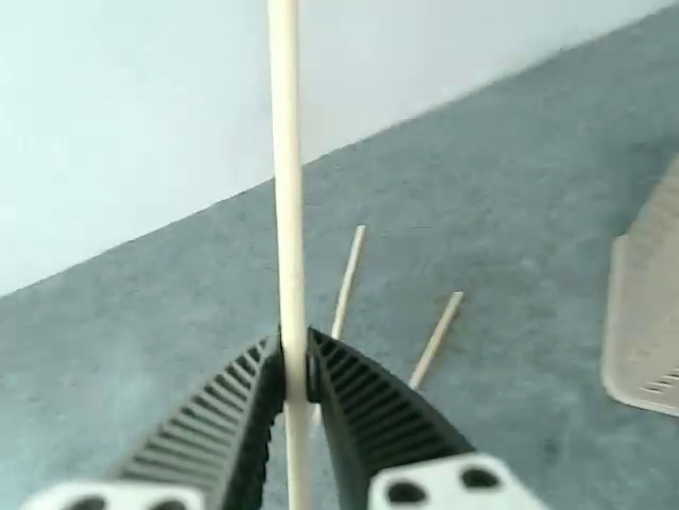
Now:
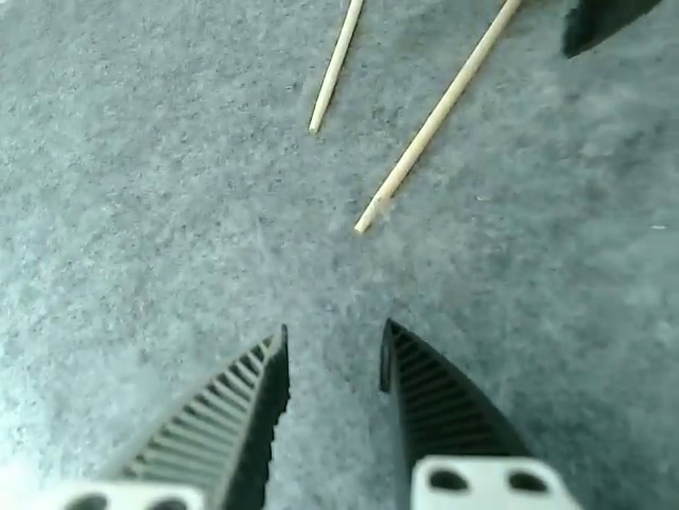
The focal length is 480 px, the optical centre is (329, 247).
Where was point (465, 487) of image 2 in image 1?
on the gripper
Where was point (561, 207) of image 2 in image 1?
hidden
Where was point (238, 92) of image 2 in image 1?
hidden
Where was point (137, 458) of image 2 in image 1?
on the gripper
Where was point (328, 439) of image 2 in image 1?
out of view
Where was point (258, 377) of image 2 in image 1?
on the gripper
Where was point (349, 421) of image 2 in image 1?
out of view
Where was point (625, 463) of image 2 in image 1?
out of view
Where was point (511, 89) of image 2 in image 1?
hidden
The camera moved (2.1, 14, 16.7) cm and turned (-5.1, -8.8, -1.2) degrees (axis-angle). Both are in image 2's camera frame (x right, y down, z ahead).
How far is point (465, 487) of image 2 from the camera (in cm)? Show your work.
Match in image 1: it moves with the camera, so can't triangulate
Depth by eye ≈ 7.2 cm
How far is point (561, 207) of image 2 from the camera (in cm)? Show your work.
Match in image 1: hidden, so can't triangulate
Depth by eye ≈ 14.9 cm
